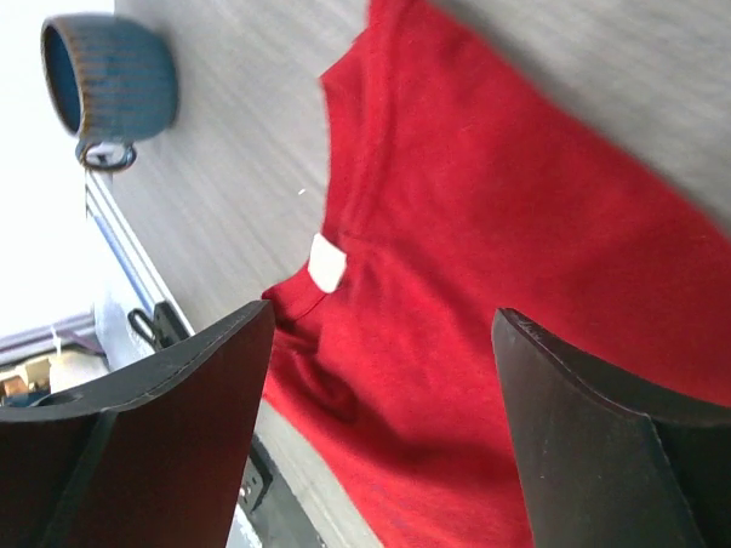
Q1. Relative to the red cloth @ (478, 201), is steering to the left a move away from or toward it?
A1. away from

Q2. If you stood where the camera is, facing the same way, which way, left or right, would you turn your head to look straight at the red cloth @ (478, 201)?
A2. right

